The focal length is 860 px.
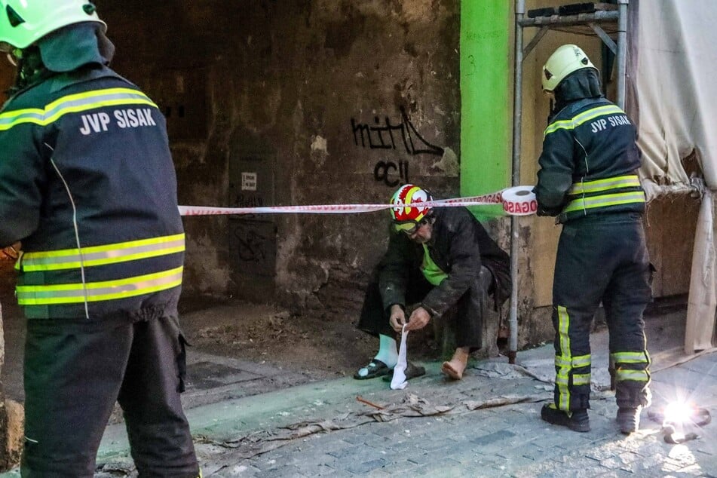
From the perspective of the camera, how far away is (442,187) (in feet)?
21.0

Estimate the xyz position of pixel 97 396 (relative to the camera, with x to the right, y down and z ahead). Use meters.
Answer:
(-0.83, 0.51, 2.76)

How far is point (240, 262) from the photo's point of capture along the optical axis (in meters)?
8.27

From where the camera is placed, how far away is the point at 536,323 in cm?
644

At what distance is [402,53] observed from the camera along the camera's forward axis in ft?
21.6

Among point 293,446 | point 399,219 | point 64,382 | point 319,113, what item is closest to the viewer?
point 64,382

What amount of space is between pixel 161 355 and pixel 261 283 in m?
5.12

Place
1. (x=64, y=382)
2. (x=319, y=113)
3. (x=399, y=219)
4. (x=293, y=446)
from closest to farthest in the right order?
(x=64, y=382), (x=293, y=446), (x=399, y=219), (x=319, y=113)

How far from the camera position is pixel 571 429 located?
4648 mm

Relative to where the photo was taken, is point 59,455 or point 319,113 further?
point 319,113

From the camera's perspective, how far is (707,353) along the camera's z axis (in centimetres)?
624

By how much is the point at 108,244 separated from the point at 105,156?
0.91 ft

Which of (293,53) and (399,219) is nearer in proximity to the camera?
(399,219)

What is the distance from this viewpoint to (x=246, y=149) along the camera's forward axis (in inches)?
317

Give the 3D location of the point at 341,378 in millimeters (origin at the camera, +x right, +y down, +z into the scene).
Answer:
(-118, 953, 5879)

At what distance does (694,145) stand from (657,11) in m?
0.97

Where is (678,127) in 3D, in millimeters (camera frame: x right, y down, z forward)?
(2129, -739, 5730)

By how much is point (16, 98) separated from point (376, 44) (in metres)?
4.38

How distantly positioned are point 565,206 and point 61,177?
2928 millimetres

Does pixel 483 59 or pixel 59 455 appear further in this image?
pixel 483 59

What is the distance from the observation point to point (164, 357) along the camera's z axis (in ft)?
9.73

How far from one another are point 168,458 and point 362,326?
3.08 meters

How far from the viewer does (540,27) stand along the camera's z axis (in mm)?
5777
